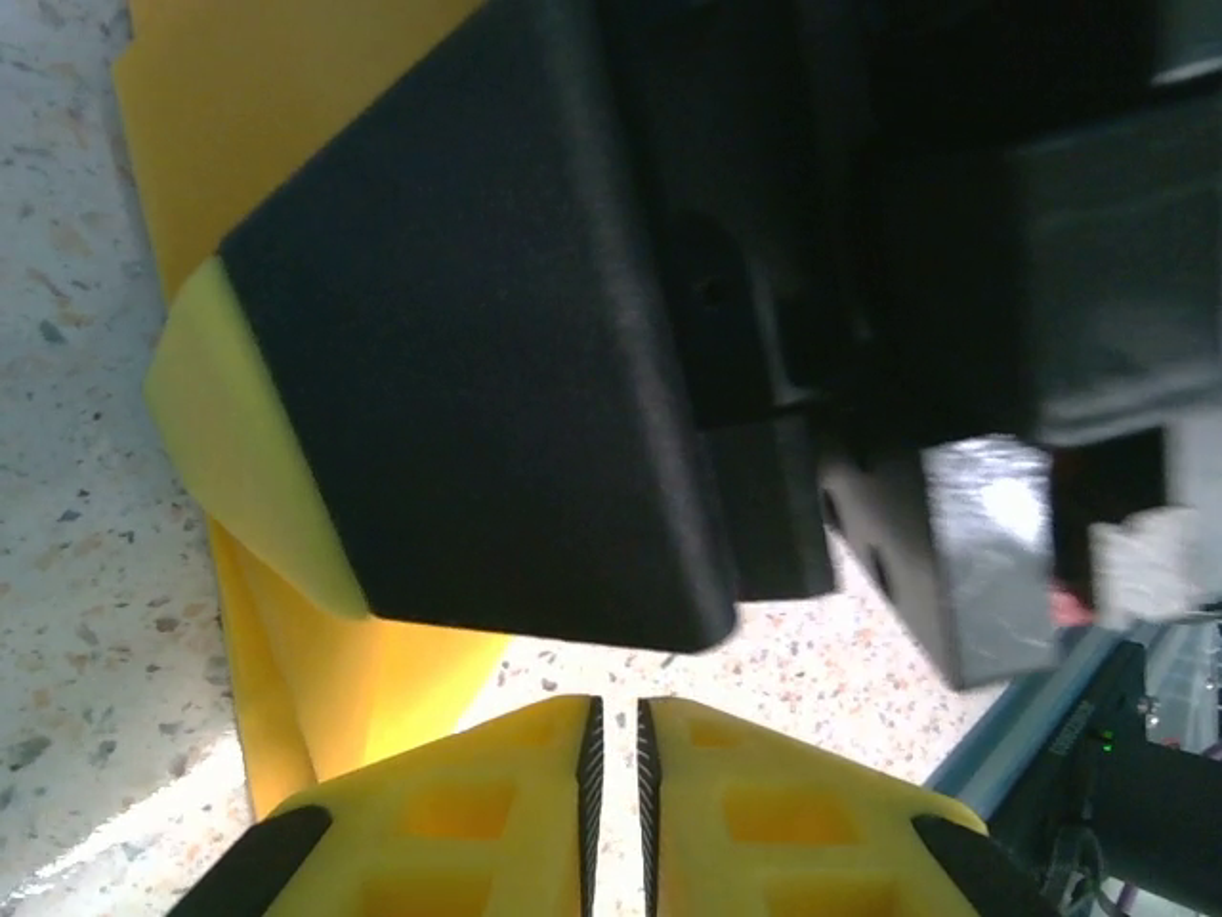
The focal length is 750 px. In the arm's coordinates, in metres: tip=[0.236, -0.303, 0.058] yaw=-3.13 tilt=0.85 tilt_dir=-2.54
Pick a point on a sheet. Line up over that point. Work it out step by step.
Sheet: pixel (340, 665)
Going straight down, the gripper lands at: (439, 651)
Gap right in the image: about -0.018 m
Gap up in the image: about 0.002 m
Image right, in the arm's axes = (cos(yaw), sin(yaw)) = (cos(-3.13), sin(-3.13)) = (-1.000, -0.012)
Image up, in the arm's axes = (-sin(yaw), cos(yaw)) = (0.012, -1.000)
Move = gap right * image right + gap up * image up = -0.018 * (-1.000, -0.012) + 0.002 * (0.012, -1.000) = (0.018, -0.002) m
Goal = tip + move = (0.236, -0.303) + (0.018, -0.002) = (0.254, -0.305) m
Distance to move = sqrt(0.018^2 + (-0.002)^2) = 0.018 m
Lined up before moving (within 0.02 m)? 0.018 < 0.02, so yes
